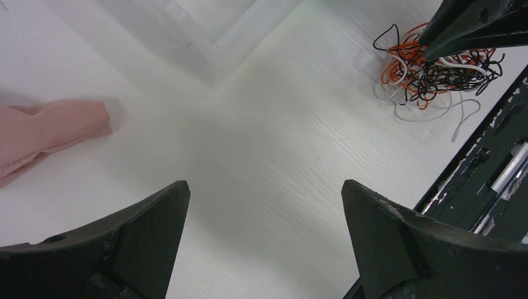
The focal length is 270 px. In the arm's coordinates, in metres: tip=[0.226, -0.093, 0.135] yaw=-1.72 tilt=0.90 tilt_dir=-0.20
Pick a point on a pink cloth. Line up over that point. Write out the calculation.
Pink cloth: at (45, 128)
Where the gripper would land: (257, 170)
Offset right in the image: about -0.168 m
Offset up in the image: about 0.037 m
Image right, in the arm's axes = (cos(yaw), sin(yaw)) = (cos(-1.72), sin(-1.72)) = (-0.149, -0.989)
Image up, in the arm's axes = (-sin(yaw), cos(yaw)) = (0.989, -0.149)
Move = offset right * image right + offset up * image up = -0.168 * (-0.149, -0.989) + 0.037 * (0.989, -0.149) = (0.062, 0.161) m
Target = tip + move = (0.226, -0.093) + (0.062, 0.161) = (0.288, 0.068) m
Length of the move = sqrt(0.062^2 + 0.161^2) = 0.173 m
Already lined up (within 0.02 m)? 0.173 >= 0.02, so no
